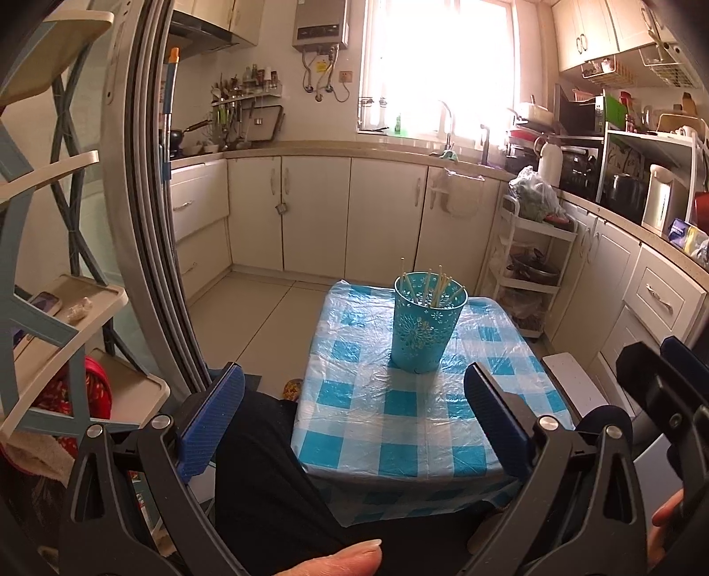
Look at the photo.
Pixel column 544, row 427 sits 0.060 metres from the camera.
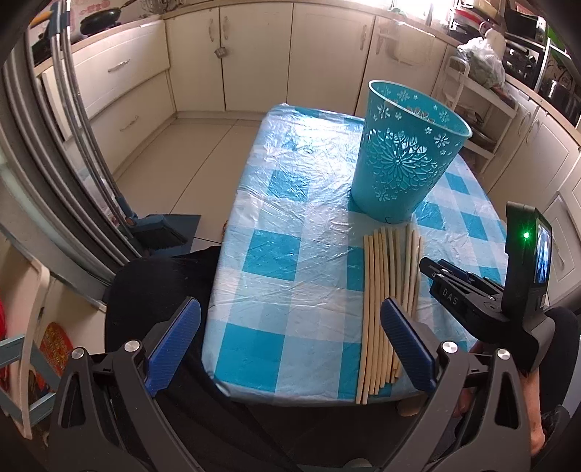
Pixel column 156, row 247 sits 0.569 metres from the camera.
